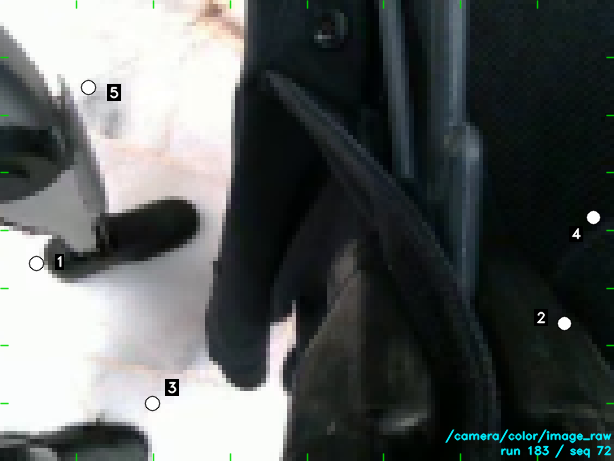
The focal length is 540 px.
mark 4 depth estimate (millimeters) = 75
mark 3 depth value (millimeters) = 657
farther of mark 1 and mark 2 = mark 1
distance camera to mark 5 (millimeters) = 765
